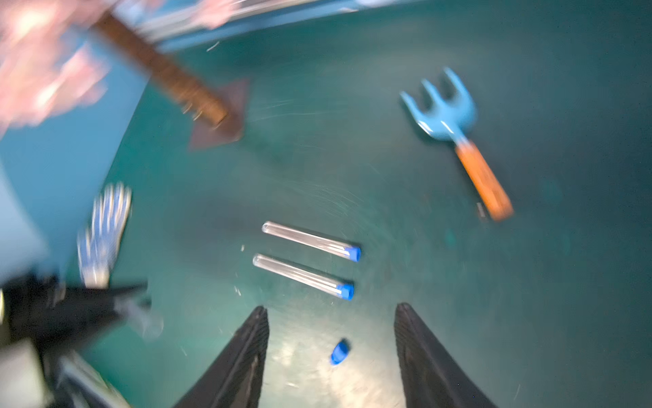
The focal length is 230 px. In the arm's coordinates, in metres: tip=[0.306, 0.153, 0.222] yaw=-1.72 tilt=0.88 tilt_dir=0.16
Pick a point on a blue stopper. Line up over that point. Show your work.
Blue stopper: pixel (340, 352)
Where the gripper would land: (387, 297)
Error right in the image ≈ -0.058 m
Error up in the image ≈ -0.057 m
Image right, in the arm's axes = (cos(yaw), sin(yaw)) = (cos(-1.72), sin(-1.72)) = (-0.149, -0.989)
Image up, in the arm's axes = (-sin(yaw), cos(yaw)) = (0.989, -0.149)
Move = error right × image right + error up × image up = -0.058 × (-0.149, -0.989) + (-0.057) × (0.989, -0.149) = (-0.048, 0.066) m
Goal = tip + move = (0.306, 0.153) + (-0.048, 0.066) = (0.258, 0.219) m
Distance to move = √((-0.048)² + 0.066²) = 0.082 m
Already lined up (within 0.02 m)? 0.082 ≥ 0.02, so no
